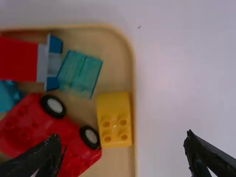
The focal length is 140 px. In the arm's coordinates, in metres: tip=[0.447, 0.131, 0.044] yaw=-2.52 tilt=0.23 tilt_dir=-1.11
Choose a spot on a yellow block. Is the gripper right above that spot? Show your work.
Yellow block: pixel (114, 119)
Where the gripper would land: (120, 114)
Offset right in the image ≈ -0.005 m
Offset up in the image ≈ -0.005 m
Image right, in the arm's axes = (cos(yaw), sin(yaw)) = (cos(-2.52), sin(-2.52)) = (-0.813, -0.582)
Image up, in the arm's axes = (-sin(yaw), cos(yaw)) = (0.582, -0.813)
Move = offset right * image right + offset up * image up = -0.005 * (-0.813, -0.582) + (-0.005) * (0.582, -0.813) = (0.001, 0.007) m
New position = tip + move = (0.447, 0.131) + (0.001, 0.007) = (0.448, 0.138) m
Length of the move = sqrt(0.001^2 + 0.007^2) = 0.007 m
Lined up (within 0.02 m)? 0.007 < 0.02, so yes
